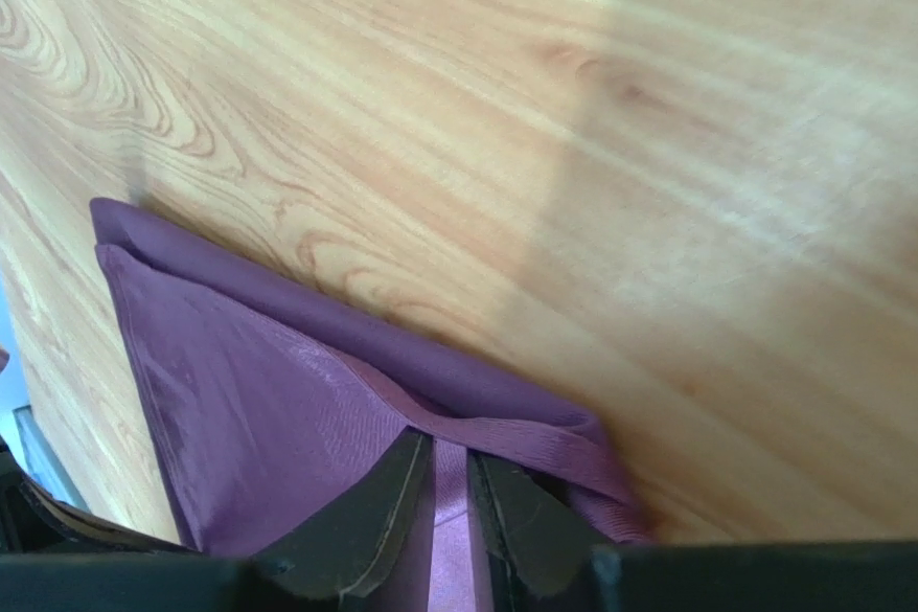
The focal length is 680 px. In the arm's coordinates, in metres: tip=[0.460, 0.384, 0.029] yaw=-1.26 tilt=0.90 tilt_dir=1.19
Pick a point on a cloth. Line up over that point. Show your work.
Cloth: at (287, 382)
Spot straight below the gripper: (455, 433)
Offset right in the image ≈ -0.078 m
Offset up in the image ≈ -0.012 m (measured parallel to the ground, though from here the point appears above the landing spot)
Image right, in the arm's axes = (cos(yaw), sin(yaw)) = (cos(-1.26), sin(-1.26)) = (0.306, -0.952)
Image up, in the arm's axes = (-sin(yaw), cos(yaw)) = (0.952, 0.306)
Move = offset right × image right + offset up × image up = -0.078 × (0.306, -0.952) + (-0.012) × (0.952, 0.306) = (-0.035, 0.071) m
Target = tip + move = (0.460, 0.384) + (-0.035, 0.071) = (0.425, 0.455) m
Distance to move = √((-0.035)² + 0.071²) = 0.079 m
Lined up already (within 0.02 m)? 0.079 ≥ 0.02, so no
